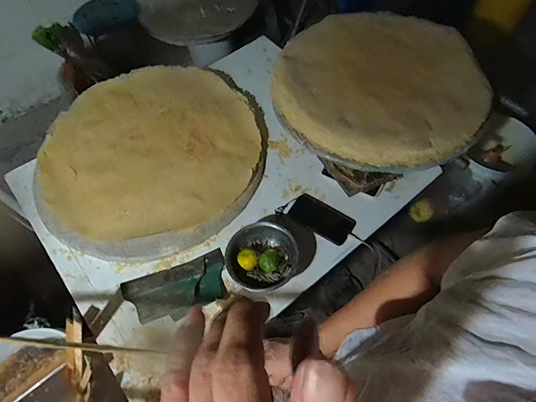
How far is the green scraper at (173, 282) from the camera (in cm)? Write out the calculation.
Opposite edges: (124, 299), (224, 263)
Physical size parallel to the image plane ≈ 24.2 cm
Size in pixels = √((224 − 124)² + (299 − 263)²) = 106 px
Focal length ≈ 350 px
Depth = focal length × physical size / size in pixels = 350 × 24.2 / 106 = 79.9 cm
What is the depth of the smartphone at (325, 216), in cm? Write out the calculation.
Opposite edges: (294, 200), (352, 234)
Physical size parallel to the image plane ≈ 17.1 cm
Size in pixels = √((352 − 294)² + (234 − 200)²) = 67 px
Depth = focal length × physical size / size in pixels = 350 × 17.1 / 67 = 89.3 cm
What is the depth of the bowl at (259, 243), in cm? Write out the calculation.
Opposite edges: (223, 256), (299, 256)
Physical size parallel to the image plane ≈ 17.6 cm
Size in pixels = 299 − 223 = 76 px
Depth = focal length × physical size / size in pixels = 350 × 17.6 / 76 = 81.1 cm
